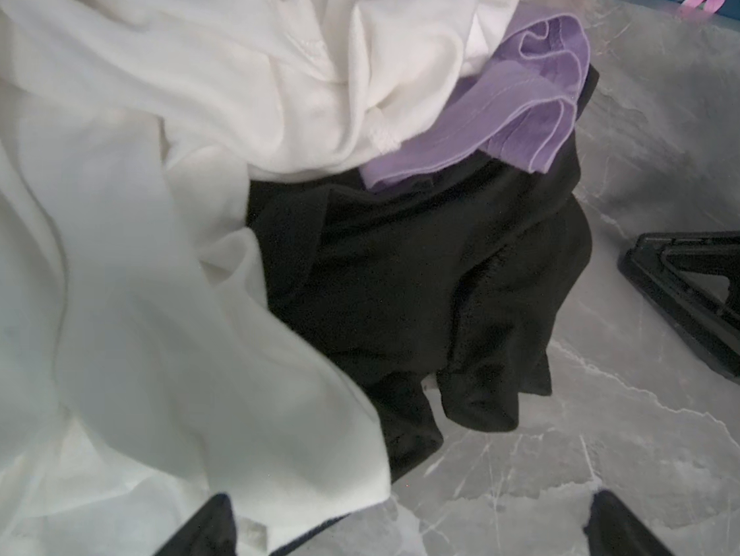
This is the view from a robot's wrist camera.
Which border of the image, right or left, is nearer to the small lilac cloth at pixel (506, 116)? Format: JSON
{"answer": "right"}

If the camera wanted to lean toward the large white garment at pixel (57, 369), which way would it lean, right or left? Format: JSON
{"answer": "left"}

If every pixel's y were replaced by height minus y, which side would the large white garment at pixel (57, 369) land on, left or right? Format: JSON
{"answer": "left"}

